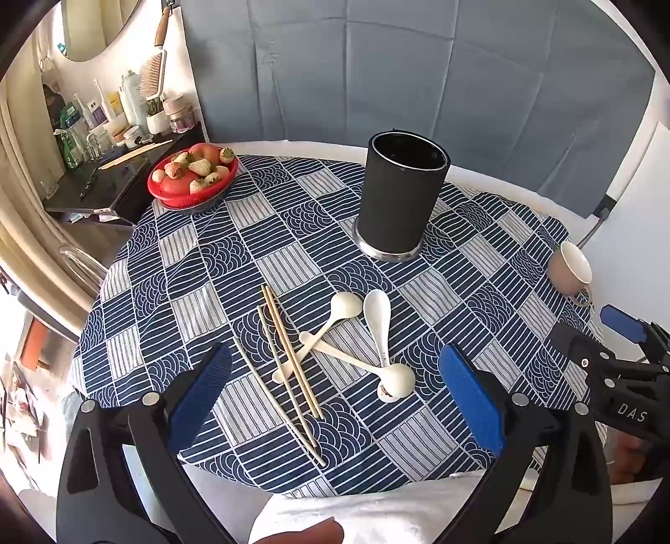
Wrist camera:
Along the viewing direction, how far away is the black cylindrical holder at (401, 197)? -> 293 millimetres
Planning a pinch grasp: is the black cylindrical holder at (401, 197) narrower than the 240 millimetres finger gap? Yes or no? -> yes
